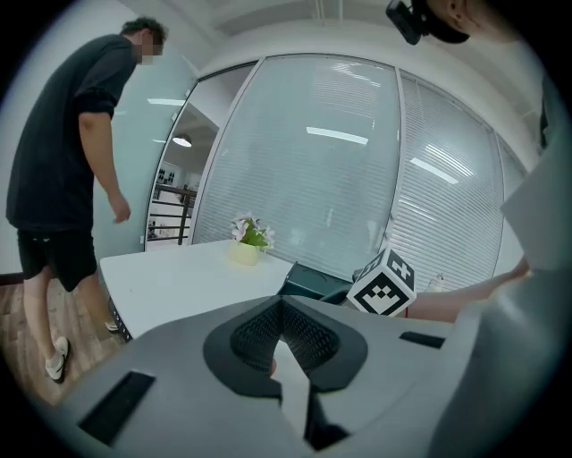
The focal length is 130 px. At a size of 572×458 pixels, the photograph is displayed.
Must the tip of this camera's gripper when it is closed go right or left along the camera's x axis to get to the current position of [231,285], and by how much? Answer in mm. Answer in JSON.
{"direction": "left", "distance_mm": 158}

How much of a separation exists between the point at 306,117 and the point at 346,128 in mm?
247

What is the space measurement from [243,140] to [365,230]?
90.8 centimetres

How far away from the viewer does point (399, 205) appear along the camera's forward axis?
563 mm

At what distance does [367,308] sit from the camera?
0.149 m

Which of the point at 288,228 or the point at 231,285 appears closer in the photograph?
the point at 231,285

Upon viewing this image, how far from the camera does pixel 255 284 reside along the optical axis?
0.398 meters

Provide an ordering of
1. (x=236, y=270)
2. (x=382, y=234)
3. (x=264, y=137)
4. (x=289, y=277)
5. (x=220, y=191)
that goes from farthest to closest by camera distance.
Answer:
(x=220, y=191) → (x=264, y=137) → (x=382, y=234) → (x=236, y=270) → (x=289, y=277)

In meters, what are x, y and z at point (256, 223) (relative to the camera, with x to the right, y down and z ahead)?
(-0.116, -0.026, 0.522)

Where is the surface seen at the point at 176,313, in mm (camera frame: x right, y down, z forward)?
(-205, 158, 188)

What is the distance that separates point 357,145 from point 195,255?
92.2 centimetres

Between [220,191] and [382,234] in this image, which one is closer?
[382,234]

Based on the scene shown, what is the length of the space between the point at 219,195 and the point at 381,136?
103.9cm

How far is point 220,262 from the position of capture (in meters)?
0.456

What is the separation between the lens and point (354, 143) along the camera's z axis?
61.1cm

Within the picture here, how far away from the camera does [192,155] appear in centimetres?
174.4

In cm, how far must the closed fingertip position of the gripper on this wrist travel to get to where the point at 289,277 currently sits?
24.6

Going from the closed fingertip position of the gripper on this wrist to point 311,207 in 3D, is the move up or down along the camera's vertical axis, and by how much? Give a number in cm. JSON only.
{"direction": "up", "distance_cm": 17.0}

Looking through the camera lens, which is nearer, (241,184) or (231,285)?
(231,285)

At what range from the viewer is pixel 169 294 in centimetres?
22.1

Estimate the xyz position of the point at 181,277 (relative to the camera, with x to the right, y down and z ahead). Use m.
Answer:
(-0.273, 0.127, 0.293)

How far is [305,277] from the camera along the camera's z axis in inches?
15.02

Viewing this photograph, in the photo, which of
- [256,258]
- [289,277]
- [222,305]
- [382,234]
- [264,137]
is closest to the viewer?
[222,305]

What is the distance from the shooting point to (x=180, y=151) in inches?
64.77

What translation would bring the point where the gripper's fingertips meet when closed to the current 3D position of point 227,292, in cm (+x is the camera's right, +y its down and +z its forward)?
(-15.8, 10.7, 20.4)

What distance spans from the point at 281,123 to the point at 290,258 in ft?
2.653

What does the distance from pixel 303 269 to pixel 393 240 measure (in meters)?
0.512
